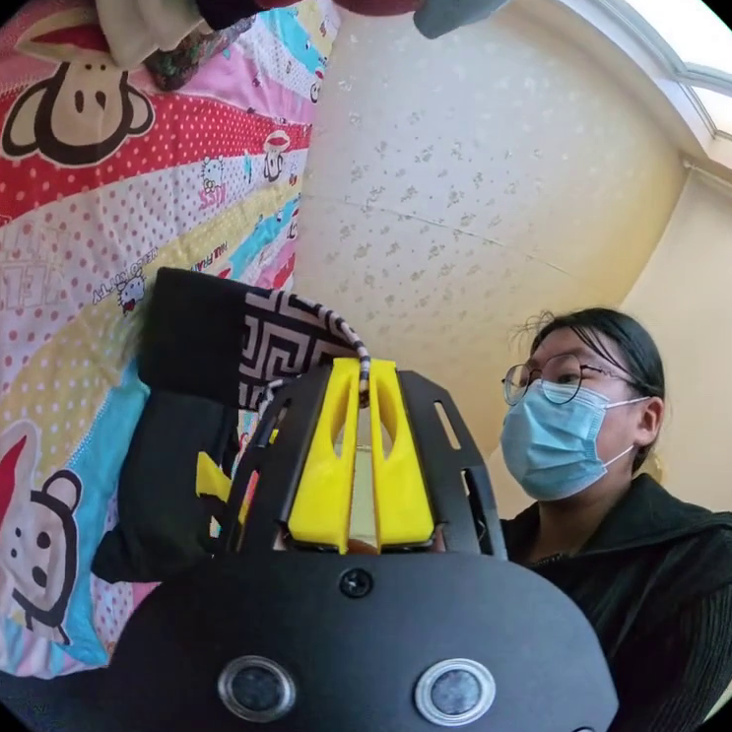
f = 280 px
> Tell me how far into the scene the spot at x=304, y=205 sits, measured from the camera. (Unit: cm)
Depth: 127.1 centimetres.
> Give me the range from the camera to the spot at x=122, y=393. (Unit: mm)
About 294 millimetres.
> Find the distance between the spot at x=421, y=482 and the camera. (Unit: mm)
Close to 73 millimetres.
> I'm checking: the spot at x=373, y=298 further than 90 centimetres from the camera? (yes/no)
Yes
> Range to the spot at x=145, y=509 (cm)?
It's about 32.6 centimetres away.
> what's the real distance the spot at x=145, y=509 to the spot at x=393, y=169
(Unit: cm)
Around 154.3 centimetres.
